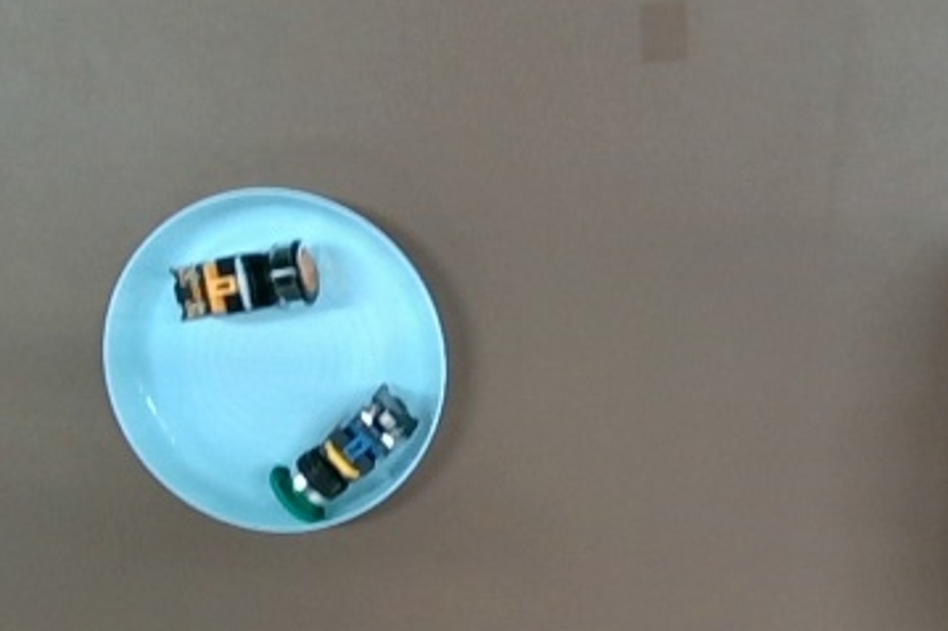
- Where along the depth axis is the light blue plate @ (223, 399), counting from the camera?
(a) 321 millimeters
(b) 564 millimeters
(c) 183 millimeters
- (b) 564 millimeters
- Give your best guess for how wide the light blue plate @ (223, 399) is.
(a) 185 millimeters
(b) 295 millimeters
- (a) 185 millimeters
